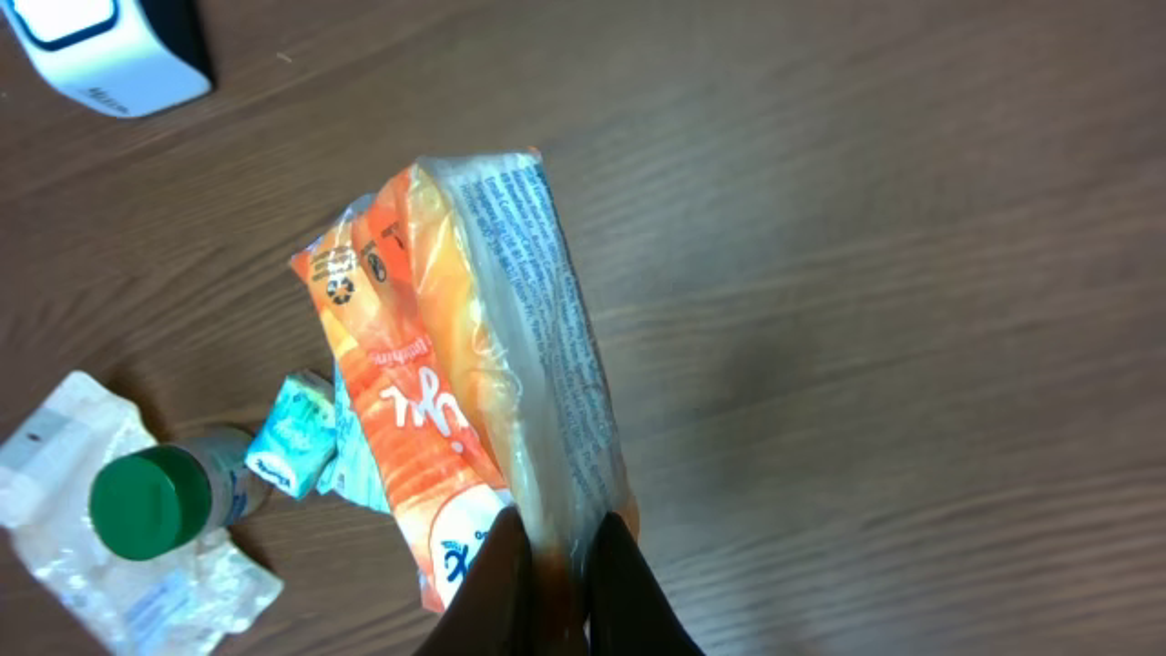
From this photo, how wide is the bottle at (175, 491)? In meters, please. 0.061 meters
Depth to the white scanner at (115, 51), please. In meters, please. 0.379 meters
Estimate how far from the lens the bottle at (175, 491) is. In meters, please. 0.355 meters
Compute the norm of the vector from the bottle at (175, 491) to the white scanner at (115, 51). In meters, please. 0.284 meters
